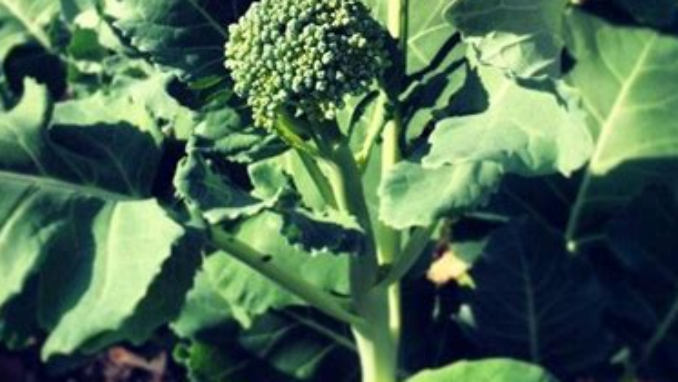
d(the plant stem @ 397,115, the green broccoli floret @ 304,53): 9.2 cm
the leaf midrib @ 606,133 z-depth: 99.8 cm
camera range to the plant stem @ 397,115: 82.1 cm
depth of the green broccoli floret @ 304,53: 74.5 cm
